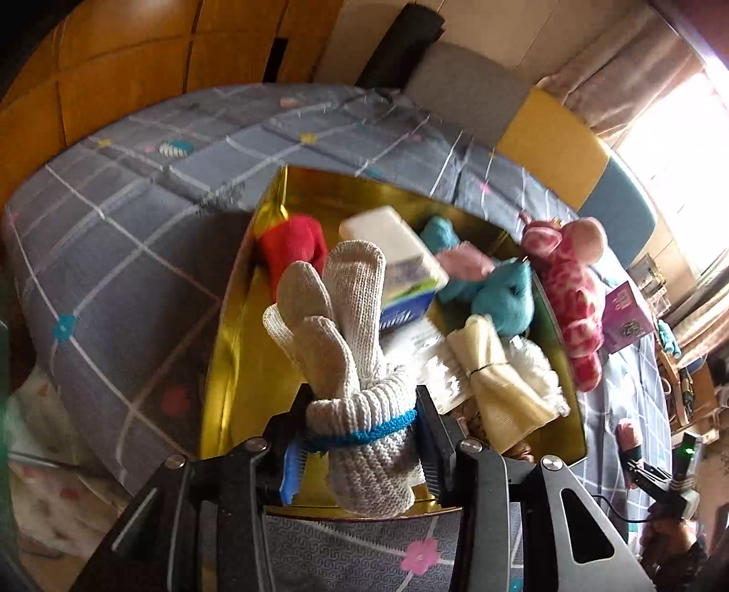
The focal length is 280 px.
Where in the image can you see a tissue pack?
(401, 255)

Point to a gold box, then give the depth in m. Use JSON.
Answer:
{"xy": [237, 364], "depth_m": 0.169}

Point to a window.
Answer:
[675, 150]

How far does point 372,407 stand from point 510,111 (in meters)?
1.026

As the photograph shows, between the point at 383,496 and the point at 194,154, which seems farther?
the point at 194,154

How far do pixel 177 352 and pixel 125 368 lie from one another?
0.043 metres

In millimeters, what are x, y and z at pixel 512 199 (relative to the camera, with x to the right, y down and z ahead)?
(339, -266, 525)

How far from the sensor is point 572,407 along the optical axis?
186 millimetres

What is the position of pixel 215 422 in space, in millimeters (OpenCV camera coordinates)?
(-75, 53, 122)

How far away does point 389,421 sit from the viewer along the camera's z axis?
9.2 cm

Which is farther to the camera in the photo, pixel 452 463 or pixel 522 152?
pixel 522 152

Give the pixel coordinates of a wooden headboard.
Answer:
[114, 82]

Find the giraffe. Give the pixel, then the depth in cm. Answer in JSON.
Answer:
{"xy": [570, 283], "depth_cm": 26.4}

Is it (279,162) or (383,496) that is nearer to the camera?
(383,496)

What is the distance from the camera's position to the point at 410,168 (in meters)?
0.409

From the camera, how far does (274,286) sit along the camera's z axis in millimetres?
201

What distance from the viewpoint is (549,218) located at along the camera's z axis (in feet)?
1.904

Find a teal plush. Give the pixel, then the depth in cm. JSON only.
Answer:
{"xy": [501, 292], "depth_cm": 21.8}

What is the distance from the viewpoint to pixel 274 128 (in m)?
0.363

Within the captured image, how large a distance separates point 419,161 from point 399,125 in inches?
8.53

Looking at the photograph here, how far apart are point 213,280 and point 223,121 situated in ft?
1.182

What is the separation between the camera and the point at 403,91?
0.726 meters

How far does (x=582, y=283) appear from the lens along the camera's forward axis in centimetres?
25.7
